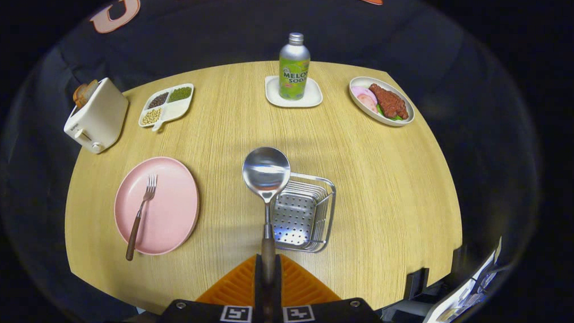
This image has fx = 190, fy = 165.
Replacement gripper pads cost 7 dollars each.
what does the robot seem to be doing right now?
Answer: It seems to be holding a spoon over the metal basket, either placing it or picking it up.
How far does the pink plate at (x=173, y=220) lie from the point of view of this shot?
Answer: 27.2 cm
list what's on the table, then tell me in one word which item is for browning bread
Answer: Toaster
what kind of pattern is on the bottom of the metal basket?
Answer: Rows of small holes
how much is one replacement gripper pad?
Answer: 7 dollars
